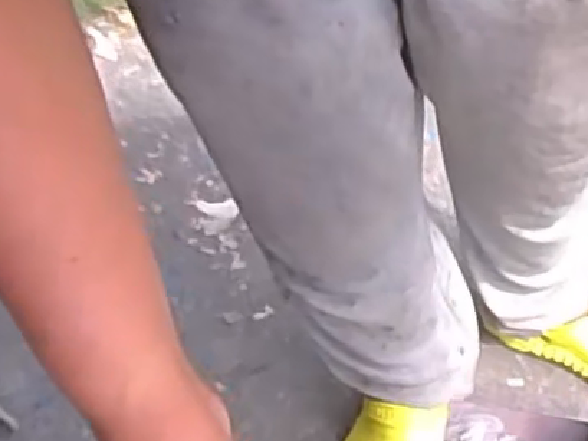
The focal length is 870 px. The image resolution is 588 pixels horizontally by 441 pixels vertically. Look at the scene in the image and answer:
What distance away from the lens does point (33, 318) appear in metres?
0.373

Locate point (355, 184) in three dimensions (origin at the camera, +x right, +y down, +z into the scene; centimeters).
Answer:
(4.9, -2.7, 65.7)

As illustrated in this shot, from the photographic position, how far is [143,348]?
1.255 ft

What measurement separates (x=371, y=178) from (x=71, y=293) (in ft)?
1.115

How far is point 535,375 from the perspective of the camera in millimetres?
1096

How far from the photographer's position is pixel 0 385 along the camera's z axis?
1.235 m

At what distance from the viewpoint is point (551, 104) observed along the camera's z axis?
0.656 metres

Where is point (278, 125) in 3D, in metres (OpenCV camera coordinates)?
(-0.007, -0.064, 0.601)

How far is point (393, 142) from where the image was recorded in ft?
2.234

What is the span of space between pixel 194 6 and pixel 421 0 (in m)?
0.154

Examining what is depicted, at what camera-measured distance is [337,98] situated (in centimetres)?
60.0

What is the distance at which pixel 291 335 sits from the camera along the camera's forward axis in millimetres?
1235

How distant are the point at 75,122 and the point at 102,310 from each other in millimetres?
76

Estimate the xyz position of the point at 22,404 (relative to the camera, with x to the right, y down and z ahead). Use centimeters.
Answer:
(-32.4, 23.0, 120.5)

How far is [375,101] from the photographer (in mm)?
632
